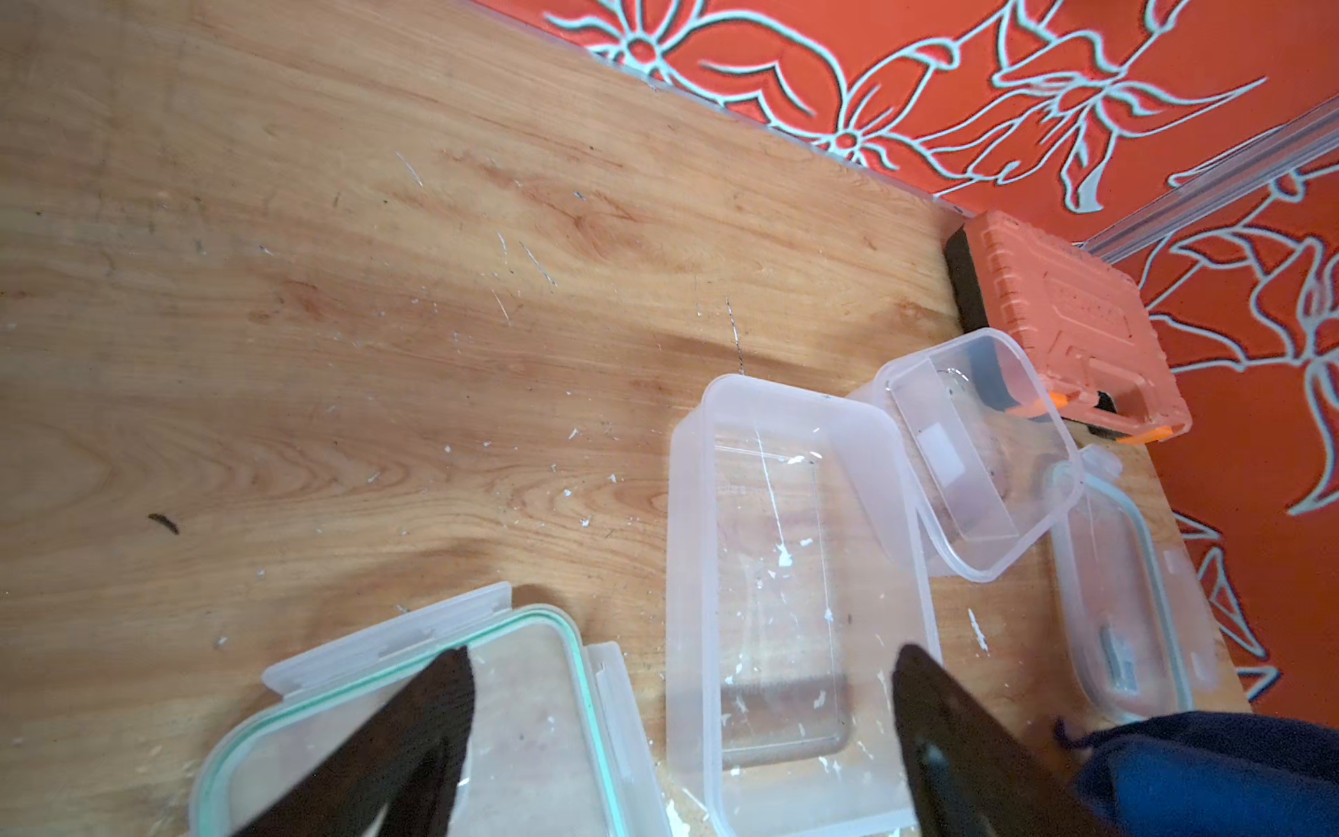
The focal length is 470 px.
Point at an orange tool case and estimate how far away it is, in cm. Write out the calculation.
Position in the image: (1034, 289)
Edges: (961, 228), (1189, 428)
Apparent size = sqrt((1189 - 961)^2 + (428 - 228)^2) = 303 px
Real size: about 30.8 cm
Distance from the camera = focal length * real size / apparent size = 470 * 30.8 / 303 = 47.8 cm
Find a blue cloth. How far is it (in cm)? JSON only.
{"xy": [1192, 774], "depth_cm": 24.1}
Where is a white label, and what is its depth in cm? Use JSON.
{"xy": [932, 440], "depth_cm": 39.6}
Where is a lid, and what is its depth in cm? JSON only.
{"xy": [560, 774], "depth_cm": 21.2}
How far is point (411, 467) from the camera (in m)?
0.228
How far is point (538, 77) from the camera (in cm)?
34.6
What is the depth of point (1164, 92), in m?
0.476
